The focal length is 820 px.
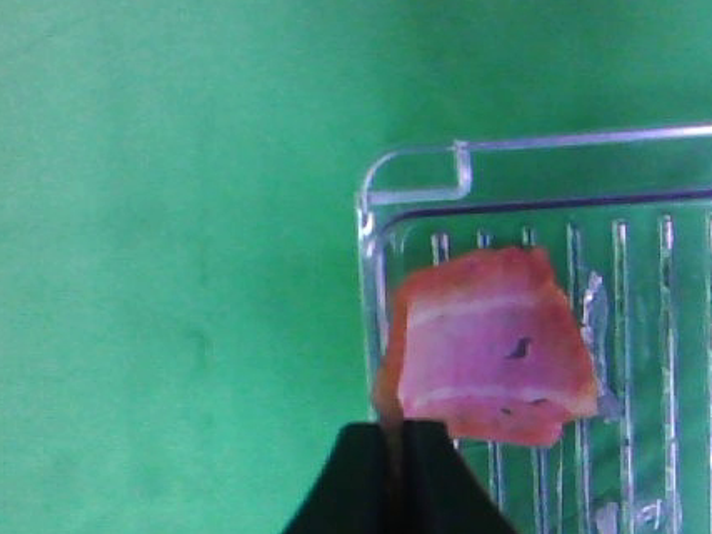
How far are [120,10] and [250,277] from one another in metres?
0.069

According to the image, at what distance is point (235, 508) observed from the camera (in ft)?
0.698

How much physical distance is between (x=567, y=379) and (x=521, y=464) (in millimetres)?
26

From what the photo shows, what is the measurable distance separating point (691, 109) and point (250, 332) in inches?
4.69

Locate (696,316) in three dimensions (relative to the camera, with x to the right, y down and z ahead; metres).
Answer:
(0.084, 0.012, 0.201)

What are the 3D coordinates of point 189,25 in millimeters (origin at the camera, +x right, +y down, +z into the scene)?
(-39, -56, 195)

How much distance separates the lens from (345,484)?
9.7 centimetres

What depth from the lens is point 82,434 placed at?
21.1 centimetres

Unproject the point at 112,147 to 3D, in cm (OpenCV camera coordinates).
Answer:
(-5.8, -2.8, 20.0)

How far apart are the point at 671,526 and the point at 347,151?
0.126 metres

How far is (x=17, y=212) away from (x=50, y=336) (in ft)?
0.102

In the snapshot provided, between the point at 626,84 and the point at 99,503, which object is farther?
the point at 99,503

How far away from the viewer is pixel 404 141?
0.197 metres

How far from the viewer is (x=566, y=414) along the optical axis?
0.202 m

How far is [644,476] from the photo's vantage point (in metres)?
0.207

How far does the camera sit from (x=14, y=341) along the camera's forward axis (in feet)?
0.682

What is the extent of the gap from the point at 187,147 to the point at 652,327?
12.2cm

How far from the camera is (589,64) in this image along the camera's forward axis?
193mm

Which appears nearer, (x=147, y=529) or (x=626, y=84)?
(x=626, y=84)

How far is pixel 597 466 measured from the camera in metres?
0.207
